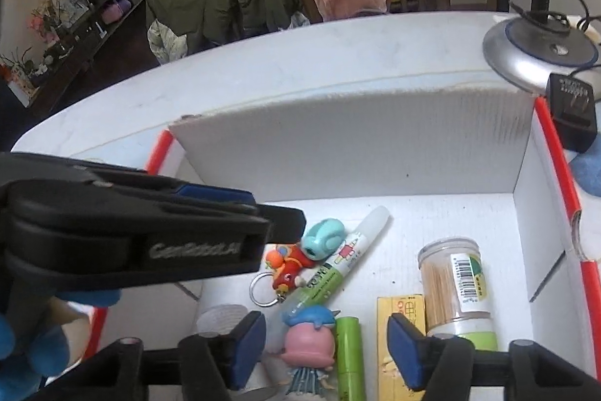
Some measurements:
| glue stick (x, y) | (340, 259) |
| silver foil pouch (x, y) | Not in this picture. |
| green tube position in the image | (351, 371) |
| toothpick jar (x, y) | (458, 288) |
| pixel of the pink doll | (311, 352) |
